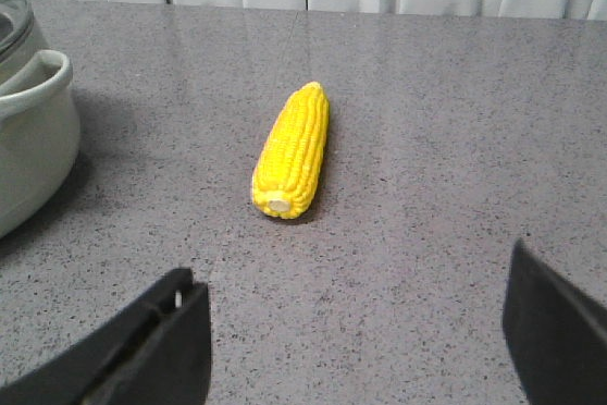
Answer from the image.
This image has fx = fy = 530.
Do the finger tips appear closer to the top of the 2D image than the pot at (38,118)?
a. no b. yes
a
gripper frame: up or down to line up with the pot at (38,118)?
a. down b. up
a
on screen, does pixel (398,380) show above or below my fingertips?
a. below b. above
a
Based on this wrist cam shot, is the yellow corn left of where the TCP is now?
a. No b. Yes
b
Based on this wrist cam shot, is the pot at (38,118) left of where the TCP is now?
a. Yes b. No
a
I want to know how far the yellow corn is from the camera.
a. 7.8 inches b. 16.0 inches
b
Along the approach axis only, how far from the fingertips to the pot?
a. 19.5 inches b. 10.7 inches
b
